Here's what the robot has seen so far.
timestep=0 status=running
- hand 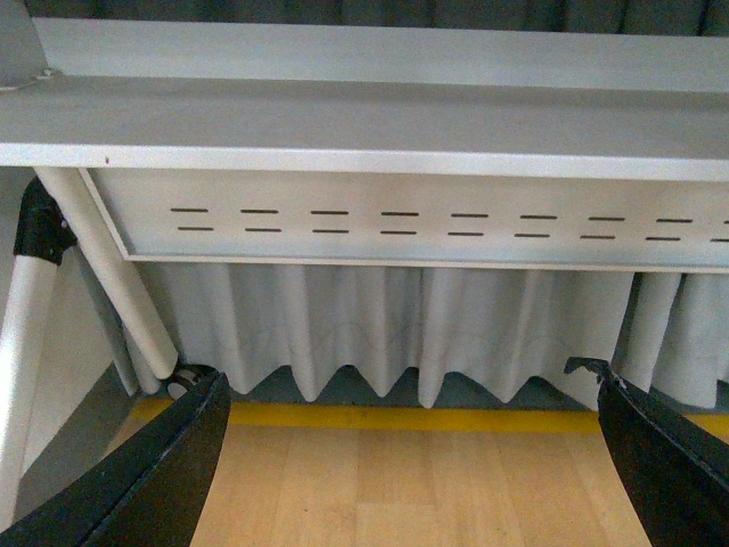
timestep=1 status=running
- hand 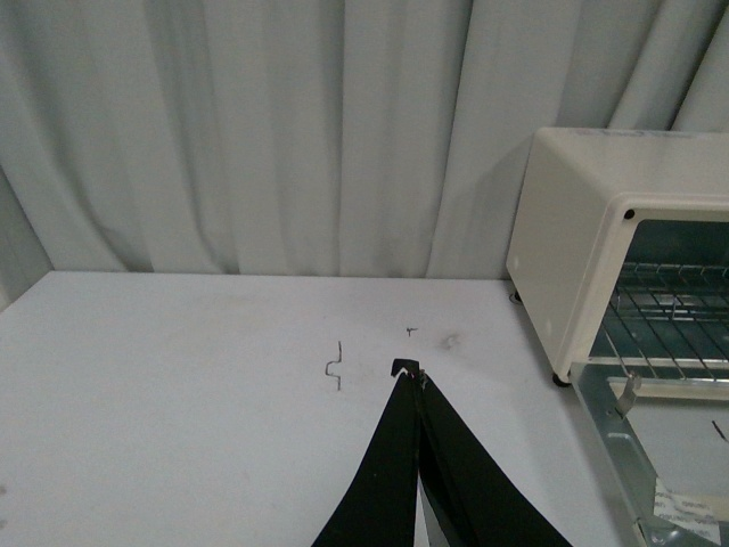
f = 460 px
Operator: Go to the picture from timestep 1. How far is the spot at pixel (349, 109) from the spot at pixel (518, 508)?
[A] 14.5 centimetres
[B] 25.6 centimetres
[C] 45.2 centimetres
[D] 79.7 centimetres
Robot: C
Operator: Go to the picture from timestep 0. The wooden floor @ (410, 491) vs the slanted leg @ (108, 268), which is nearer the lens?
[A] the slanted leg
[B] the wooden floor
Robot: A
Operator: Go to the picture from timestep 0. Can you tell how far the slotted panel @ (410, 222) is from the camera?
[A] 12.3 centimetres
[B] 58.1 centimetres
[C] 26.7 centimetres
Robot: B
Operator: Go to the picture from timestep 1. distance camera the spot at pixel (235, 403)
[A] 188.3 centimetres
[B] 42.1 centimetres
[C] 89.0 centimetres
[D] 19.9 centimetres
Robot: B
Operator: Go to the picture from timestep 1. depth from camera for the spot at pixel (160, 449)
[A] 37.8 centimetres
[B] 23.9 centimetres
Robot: A
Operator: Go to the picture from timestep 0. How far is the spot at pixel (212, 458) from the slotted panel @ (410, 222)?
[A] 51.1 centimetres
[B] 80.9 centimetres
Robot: A
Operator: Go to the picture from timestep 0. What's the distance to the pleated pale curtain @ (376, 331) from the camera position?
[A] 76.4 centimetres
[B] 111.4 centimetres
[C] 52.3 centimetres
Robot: A
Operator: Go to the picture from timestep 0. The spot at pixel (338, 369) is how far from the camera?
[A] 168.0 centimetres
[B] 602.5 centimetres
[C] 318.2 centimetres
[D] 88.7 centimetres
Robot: D
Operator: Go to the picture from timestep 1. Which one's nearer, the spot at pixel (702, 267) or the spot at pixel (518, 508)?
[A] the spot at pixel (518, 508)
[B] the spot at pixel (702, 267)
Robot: A
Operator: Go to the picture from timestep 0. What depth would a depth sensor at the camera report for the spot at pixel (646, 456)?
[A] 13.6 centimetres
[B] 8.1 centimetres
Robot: B
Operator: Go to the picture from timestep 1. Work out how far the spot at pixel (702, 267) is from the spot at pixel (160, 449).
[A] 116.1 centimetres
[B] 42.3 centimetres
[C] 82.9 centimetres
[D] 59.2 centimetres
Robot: D
